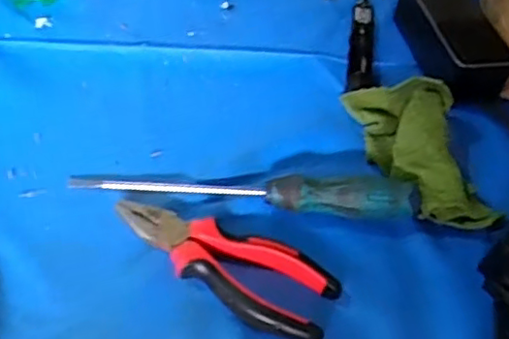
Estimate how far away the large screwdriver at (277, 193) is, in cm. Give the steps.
Opposite edges: (71, 187), (413, 187)
True span across the line of sight ≈ 24.4 cm
Span in pixels = 413 − 71 = 342 px
Focal length ≈ 610 px
Distance from the camera = focal length × true span / span in pixels = 610 × 24.4 / 342 = 43.5 cm
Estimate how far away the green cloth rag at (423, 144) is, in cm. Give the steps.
Opposite edges: (408, 78), (472, 230)
True span across the line of sight ≈ 12.8 cm
Span in pixels = √((472 − 408)² + (230 − 78)²) = 165 px
Distance from the camera = focal length × true span / span in pixels = 610 × 12.8 / 165 = 47.3 cm
